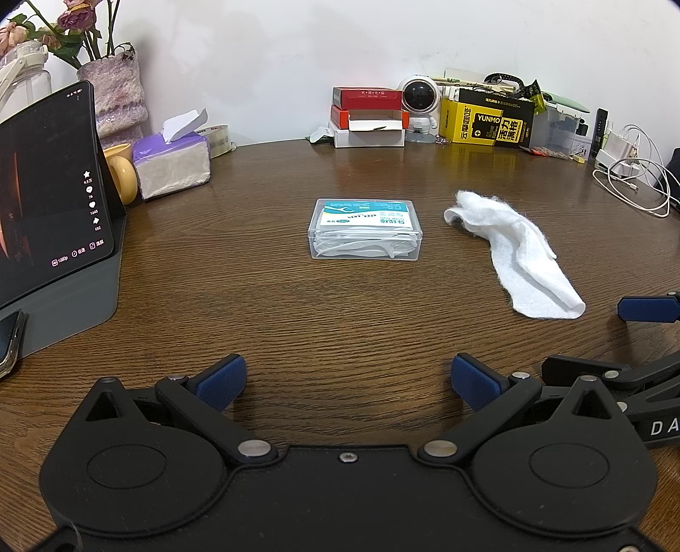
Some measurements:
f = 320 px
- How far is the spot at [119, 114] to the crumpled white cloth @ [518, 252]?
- Just about 0.60 m.
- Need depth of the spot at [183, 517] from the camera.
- Its depth is about 0.04 m.
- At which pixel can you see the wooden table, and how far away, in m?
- [298, 323], 0.18 m
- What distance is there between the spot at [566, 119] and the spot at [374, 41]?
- That's roughly 0.43 m.
